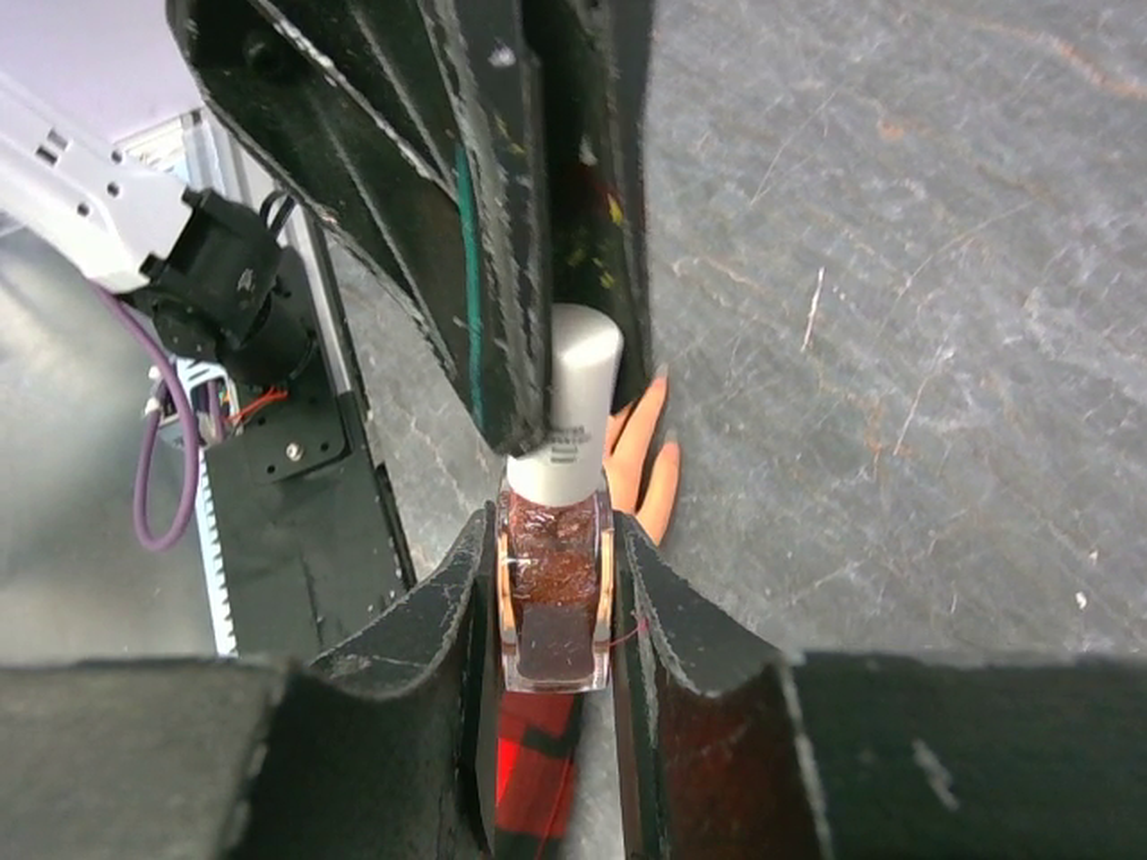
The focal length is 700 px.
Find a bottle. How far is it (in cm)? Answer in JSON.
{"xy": [556, 511], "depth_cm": 12.0}
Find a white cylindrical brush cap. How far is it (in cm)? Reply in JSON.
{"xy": [560, 475], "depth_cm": 11.5}
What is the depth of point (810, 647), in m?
0.394
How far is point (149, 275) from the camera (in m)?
0.384
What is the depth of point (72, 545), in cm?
49.4
